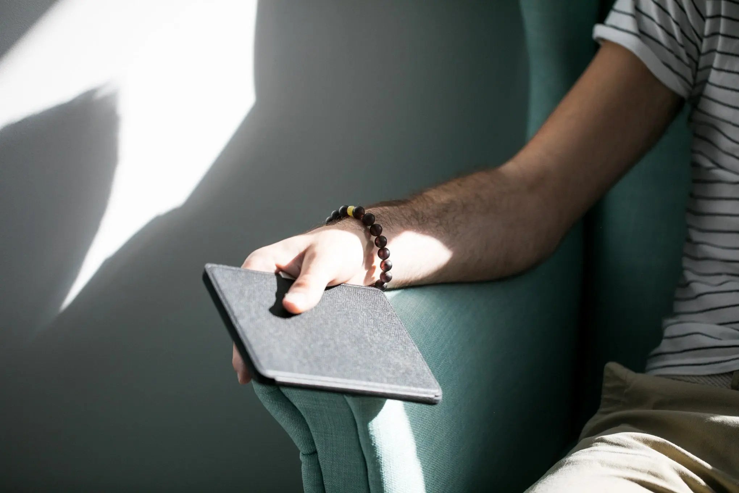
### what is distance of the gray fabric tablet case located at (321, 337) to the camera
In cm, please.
63.5 centimeters

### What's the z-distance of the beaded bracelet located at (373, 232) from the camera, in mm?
757 millimeters

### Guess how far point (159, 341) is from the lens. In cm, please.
92.7 centimeters

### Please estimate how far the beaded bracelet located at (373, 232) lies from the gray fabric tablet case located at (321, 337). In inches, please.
5.7 inches

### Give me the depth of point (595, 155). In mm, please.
902 millimeters

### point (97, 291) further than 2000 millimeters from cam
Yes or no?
no

